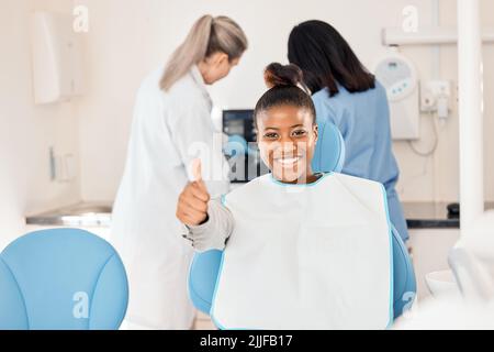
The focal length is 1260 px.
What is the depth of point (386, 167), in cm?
407.4
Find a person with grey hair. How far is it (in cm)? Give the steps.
Location: (168, 172)
Edges: (137, 328), (201, 18)
Size in the image = sqrt((201 - 137)^2 + (328 - 18)^2) = 317 px
Actual size: about 111.9 cm
Distance from the camera = focal length * actual size / size in the image = 1260 * 111.9 / 317 = 444.8 cm
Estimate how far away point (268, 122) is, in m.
3.349
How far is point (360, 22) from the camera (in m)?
4.661
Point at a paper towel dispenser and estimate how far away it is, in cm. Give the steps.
Location: (55, 57)
Edges: (52, 12), (58, 101)
Size in the image = sqrt((58 - 52)^2 + (101 - 12)^2) = 89 px
Actual size: about 34.0 cm
Distance from the camera = focal length * actual size / size in the image = 1260 * 34.0 / 89 = 481.3 cm
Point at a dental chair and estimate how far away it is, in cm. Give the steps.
Location: (320, 163)
Edges: (190, 268), (392, 227)
Size in the image = sqrt((392 - 190)^2 + (268 - 227)^2) = 206 px
Actual size: about 56.9 cm
Distance from the camera = focal length * actual size / size in the image = 1260 * 56.9 / 206 = 348.0 cm
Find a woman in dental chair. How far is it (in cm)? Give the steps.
Location: (295, 231)
Edges: (267, 68), (322, 328)
Size in the image = sqrt((322 - 267)^2 + (328 - 68)^2) = 266 px
Actual size: about 73.1 cm
Distance from the camera = focal length * actual size / size in the image = 1260 * 73.1 / 266 = 346.3 cm
